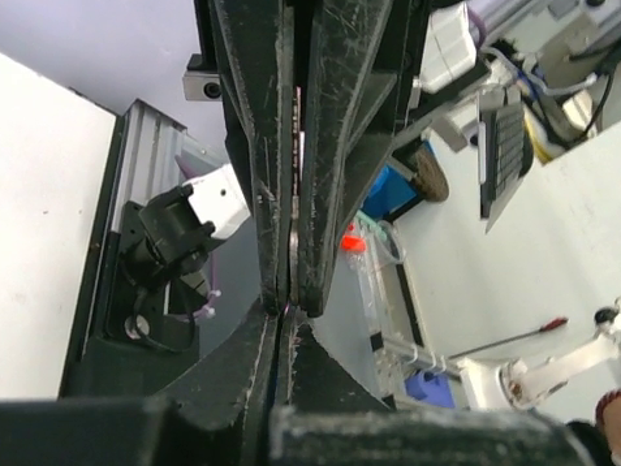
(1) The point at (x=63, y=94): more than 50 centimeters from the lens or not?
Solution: Yes.
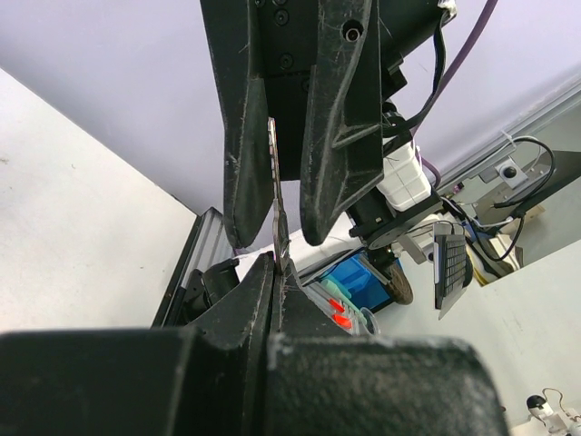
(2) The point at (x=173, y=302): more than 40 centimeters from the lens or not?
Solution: Yes.
